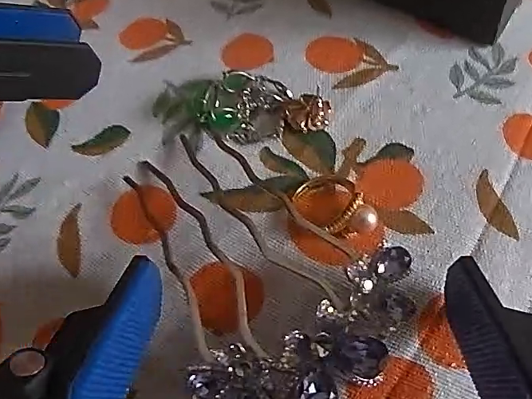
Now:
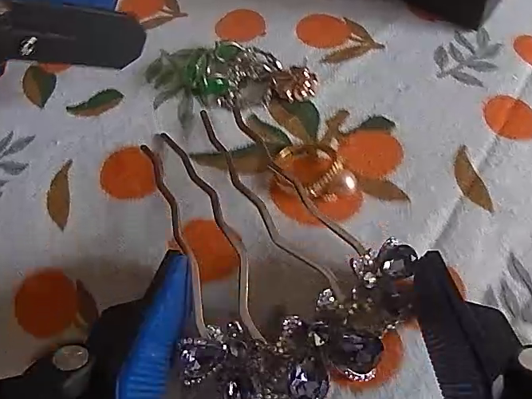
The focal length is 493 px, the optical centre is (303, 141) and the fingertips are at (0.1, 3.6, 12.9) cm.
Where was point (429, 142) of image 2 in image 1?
[449, 168]
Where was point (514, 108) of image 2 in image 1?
out of view
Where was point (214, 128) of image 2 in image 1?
[225, 164]
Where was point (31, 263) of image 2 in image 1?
[44, 313]
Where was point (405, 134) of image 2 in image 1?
[425, 161]
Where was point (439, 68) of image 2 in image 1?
[455, 88]
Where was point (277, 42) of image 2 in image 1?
[287, 69]
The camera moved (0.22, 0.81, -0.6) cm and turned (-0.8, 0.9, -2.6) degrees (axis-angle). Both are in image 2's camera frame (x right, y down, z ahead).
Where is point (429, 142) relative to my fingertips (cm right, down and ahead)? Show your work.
Same point in image 1: (449, 168)
Lens distortion: small
With the camera's turn undone = (449, 168) rotated by (0.8, -0.9, 2.6) degrees = (439, 167)
Disparity in y = 167 − 142 = 25 px
Pixels from centre = 167 − 141 = 26 px
Depth = (focal length × move down − pixels from centre × move ahead) / disparity = (493 × 0.81 − 26 × (-0.6)) / 25 = (399.33 − (-15.6)) / 25 = 414.93 / 25 = 16.6 cm
Right of the camera = (x − centre x) × depth / focal length = (429 − 303) × 16.6 / 493 = 4.2 cm
Down from the camera = (y − centre y) × depth / focal length = (142 − 141) × 16.6 / 493 = 0.0 cm
Offset = (right, down, depth) − fingertips = (4.2, 0.0, 16.6) − (0.1, 3.6, 12.9) = (4.1, -3.6, 3.7) cm
Between the fingers? no
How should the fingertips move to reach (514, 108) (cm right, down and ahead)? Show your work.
Same point in image 1: out of view, so can't triangulate
Estimated depth ≈ 16.6 cm
Right of the camera ≈ 7.6 cm
Down from the camera ≈ -1.2 cm
Offset = (right, down, depth) − fingertips = (7.6, -1.2, 16.6) − (0.1, 3.6, 12.9) = (7.5, -4.8, 3.7) cm
Between the fingers? no
